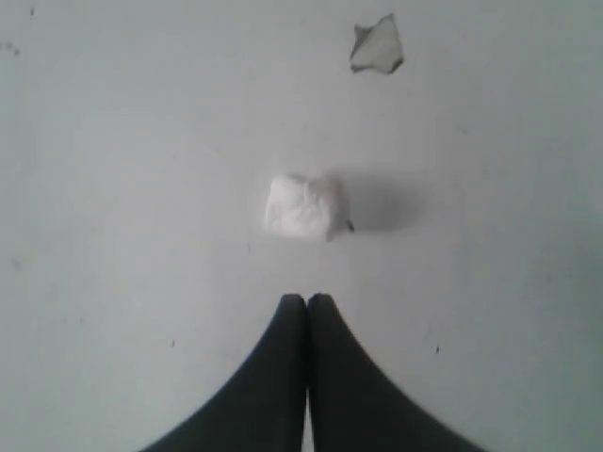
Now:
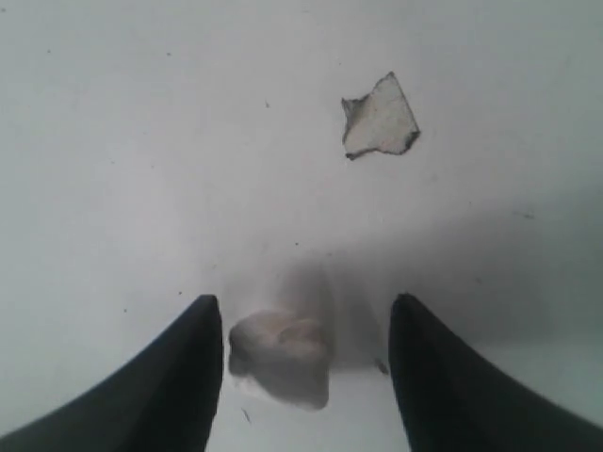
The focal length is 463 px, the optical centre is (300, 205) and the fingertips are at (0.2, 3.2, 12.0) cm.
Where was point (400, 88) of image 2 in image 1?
[395, 26]
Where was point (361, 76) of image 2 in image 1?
[369, 12]
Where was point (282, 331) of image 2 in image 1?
[309, 183]
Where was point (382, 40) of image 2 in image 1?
out of view
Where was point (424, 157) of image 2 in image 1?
[404, 78]
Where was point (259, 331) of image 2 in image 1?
[293, 182]
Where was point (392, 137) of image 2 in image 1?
[384, 60]
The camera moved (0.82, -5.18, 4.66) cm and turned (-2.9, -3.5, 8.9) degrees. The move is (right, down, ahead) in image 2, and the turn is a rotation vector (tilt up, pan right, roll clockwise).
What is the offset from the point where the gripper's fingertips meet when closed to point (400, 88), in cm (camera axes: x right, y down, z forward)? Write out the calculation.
Match in image 1: (395, 26)
Lens distortion: small
Without the rotation = (395, 26) rotated by (2.9, 3.5, -8.9) degrees = (395, -19)
Disparity in y = -19 - 88 = -107 px
Pixels from centre = -19 - 205 = -224 px
Depth = (focal length · move down - pixels from centre · move ahead) / disparity = (463 · (-5.18) - (-224) · 4.66) / (-107) = (-2398.34 - (-1043.84)) / (-107) = -1354.5 / (-107) = 12.7 cm
Right of the camera = (x - centre x) · depth / focal length = (400 - 300) · 12.7 / 463 = 2.7 cm
Down from the camera = (y - centre y) · depth / focal length = (88 - 205) · 12.7 / 463 = -3.2 cm
Offset = (right, down, depth) - fingertips = (2.7, -3.2, 12.7) - (0.2, 3.2, 12.0) = (2.5, -6.4, 0.7) cm
If I closed now, would that point be between the fingertips? no
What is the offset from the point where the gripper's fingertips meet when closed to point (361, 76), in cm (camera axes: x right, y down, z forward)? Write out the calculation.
Match in image 1: (369, 12)
Lens distortion: small
Without the rotation = (369, 12) rotated by (2.9, 3.5, -8.9) degrees = (366, -29)
Disparity in y = -29 - 76 = -105 px
Pixels from centre = -29 - 205 = -234 px
Depth = (focal length · move down - pixels from centre · move ahead) / disparity = (463 · (-5.18) - (-234) · 4.66) / (-105) = (-2398.34 - (-1090.44)) / (-105) = -1307.9 / (-105) = 12.5 cm
Right of the camera = (x - centre x) · depth / focal length = (361 - 300) · 12.5 / 463 = 1.6 cm
Down from the camera = (y - centre y) · depth / focal length = (76 - 205) · 12.5 / 463 = -3.5 cm
Offset = (right, down, depth) - fingertips = (1.6, -3.5, 12.5) - (0.2, 3.2, 12.0) = (1.4, -6.7, 0.5) cm
If I closed now, would that point be between the fingertips? no
